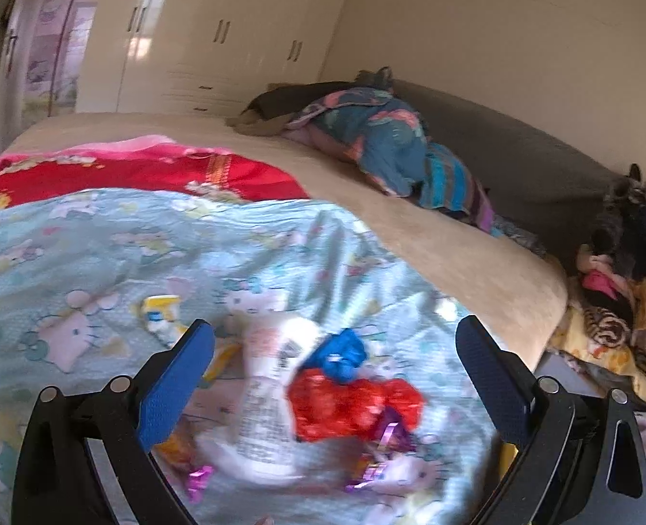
[request] nearer the camera? the red blanket at 139,173 or the beige bed at 428,235
[reply] the red blanket
[request] depth from camera for the yellow wrapper at 160,316
(in m)
[reply] 0.263 meters
[request] Quick check: how far is the white printed packet at 266,397 from the yellow wrapper at 160,316 (m)?
[reply] 0.145 meters
[request] So which is further, the white printed packet at 266,397 or the red crinkled wrapper at 351,403?
[reply] the red crinkled wrapper
[request] What's the distance from my viewpoint to the blue wrapper at 338,354 (m)?
[reply] 0.285 meters
[request] How much more distant than the point at 309,113 is the point at 138,85 (m)?
[reply] 0.396 meters
[request] how far away is the point at 197,41 from the camera in this shot
(in m)
[reply] 1.807 meters
